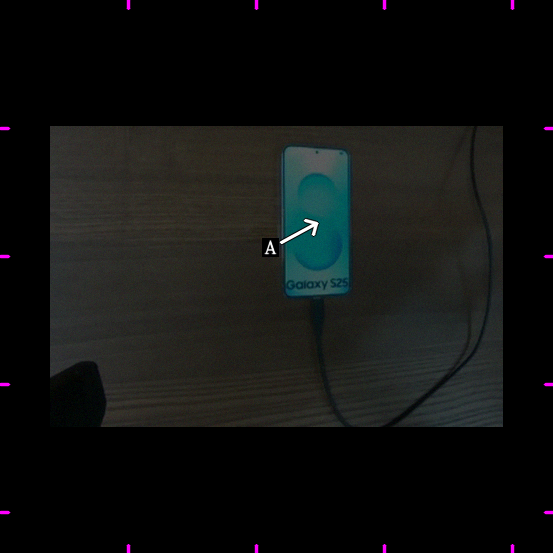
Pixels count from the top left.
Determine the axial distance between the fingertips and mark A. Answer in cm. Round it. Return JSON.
{"estimate_cm": 31}
